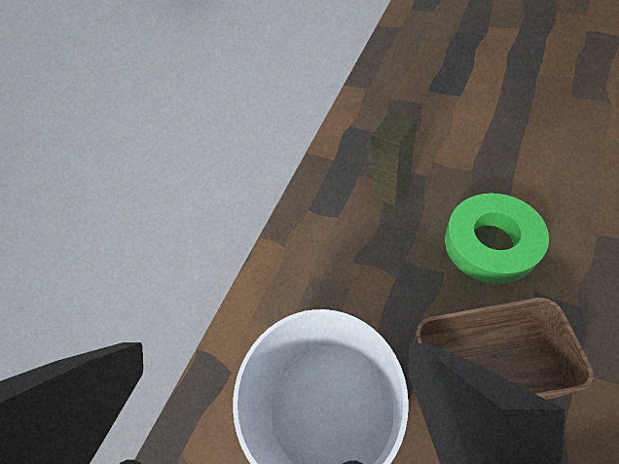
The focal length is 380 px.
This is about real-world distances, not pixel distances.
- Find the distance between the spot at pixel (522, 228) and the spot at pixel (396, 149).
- About 11 cm.
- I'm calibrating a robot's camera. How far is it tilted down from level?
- About 59°.
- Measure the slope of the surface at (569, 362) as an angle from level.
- About 90°.
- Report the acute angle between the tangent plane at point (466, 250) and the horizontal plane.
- About 1°.
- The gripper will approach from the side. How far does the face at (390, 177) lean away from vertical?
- About 0°.
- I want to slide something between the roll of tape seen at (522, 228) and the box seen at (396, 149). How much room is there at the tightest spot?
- About 5 cm.
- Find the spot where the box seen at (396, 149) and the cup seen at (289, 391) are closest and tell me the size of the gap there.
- About 12 cm.
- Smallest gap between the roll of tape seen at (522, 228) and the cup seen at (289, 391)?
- About 10 cm.
